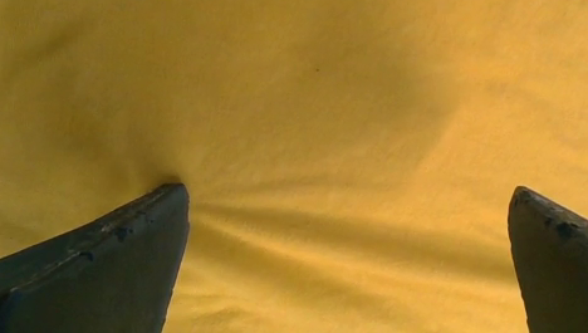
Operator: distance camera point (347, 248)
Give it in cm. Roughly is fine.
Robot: 19 centimeters
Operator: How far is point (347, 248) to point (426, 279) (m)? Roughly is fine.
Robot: 0.04 meters
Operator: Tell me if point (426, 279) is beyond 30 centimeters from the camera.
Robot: no
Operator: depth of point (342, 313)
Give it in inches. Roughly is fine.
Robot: 8 inches
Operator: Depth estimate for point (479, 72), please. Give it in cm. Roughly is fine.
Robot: 17 centimeters
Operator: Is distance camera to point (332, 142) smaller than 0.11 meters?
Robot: no
